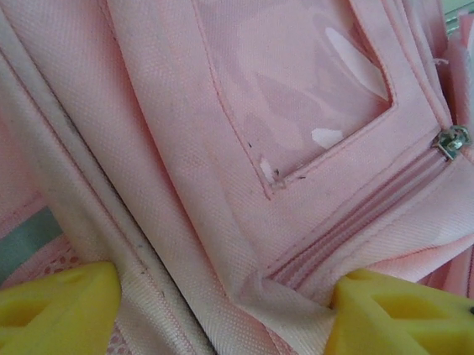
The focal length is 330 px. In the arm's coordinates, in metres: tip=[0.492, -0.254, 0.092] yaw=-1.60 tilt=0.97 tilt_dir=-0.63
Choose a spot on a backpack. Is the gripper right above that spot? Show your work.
Backpack: at (123, 145)
Going straight down, the gripper lands at: (211, 274)
Gap right in the picture ≈ -0.031 m
Gap up in the picture ≈ 0.031 m
Picture right, in the arm's axes = (cos(yaw), sin(yaw)) = (cos(-1.60), sin(-1.60)) = (-0.029, -1.000)
Picture up, in the arm's axes = (-sin(yaw), cos(yaw)) = (1.000, -0.029)
Move = gap right × picture right + gap up × picture up = -0.031 × (-0.029, -1.000) + 0.031 × (1.000, -0.029) = (0.032, 0.030) m
Goal = tip + move = (0.492, -0.254) + (0.032, 0.030) = (0.524, -0.224) m
Distance to move = √(0.032² + 0.030²) = 0.044 m
Lined up (within 0.02 m)? 0.044 ≥ 0.02, so no
